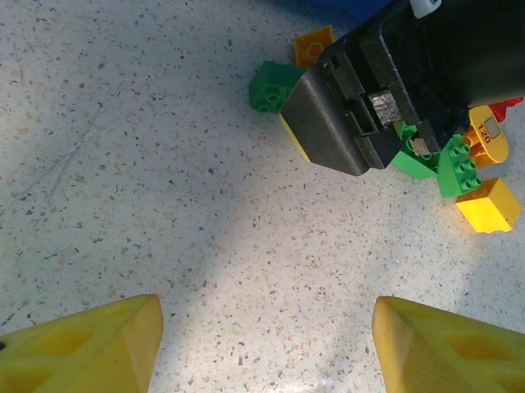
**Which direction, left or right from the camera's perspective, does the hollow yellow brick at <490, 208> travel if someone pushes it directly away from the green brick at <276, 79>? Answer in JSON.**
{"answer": "right"}

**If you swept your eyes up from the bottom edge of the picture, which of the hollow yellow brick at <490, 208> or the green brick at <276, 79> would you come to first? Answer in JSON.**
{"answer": "the hollow yellow brick"}

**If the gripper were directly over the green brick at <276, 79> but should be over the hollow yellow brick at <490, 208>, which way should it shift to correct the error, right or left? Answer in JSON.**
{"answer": "right"}

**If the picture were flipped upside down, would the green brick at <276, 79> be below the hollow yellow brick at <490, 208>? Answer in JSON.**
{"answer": "yes"}

